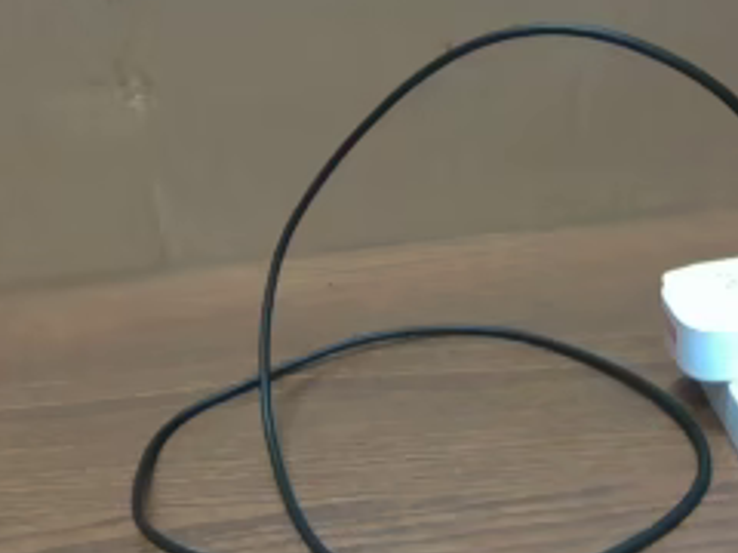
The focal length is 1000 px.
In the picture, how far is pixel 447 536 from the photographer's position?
386 mm

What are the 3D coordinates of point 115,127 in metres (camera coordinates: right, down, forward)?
(-0.161, -0.094, 0.619)

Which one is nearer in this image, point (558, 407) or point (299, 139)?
point (558, 407)

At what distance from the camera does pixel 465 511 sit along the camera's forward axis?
39.8 cm

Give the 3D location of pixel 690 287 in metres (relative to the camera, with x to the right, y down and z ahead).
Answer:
(0.130, 0.005, 0.427)

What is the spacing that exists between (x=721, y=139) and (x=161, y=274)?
35.2 cm

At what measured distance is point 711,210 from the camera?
2.048 ft

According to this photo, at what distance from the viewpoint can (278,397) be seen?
491mm

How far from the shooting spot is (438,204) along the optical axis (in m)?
0.634

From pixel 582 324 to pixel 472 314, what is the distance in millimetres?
57

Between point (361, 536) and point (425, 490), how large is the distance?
0.037m

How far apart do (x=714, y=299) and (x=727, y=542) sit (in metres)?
0.099

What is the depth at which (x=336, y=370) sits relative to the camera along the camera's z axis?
50.9 cm

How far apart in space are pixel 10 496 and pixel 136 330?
6.13 inches

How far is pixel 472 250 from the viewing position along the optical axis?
2.036ft

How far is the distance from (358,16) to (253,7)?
0.062m

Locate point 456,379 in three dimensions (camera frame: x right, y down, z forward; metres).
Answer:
(0.040, 0.049, 0.486)

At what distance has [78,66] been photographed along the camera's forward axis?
60.4 cm

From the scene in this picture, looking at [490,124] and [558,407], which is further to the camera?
[490,124]

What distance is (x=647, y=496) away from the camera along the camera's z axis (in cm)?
39.4
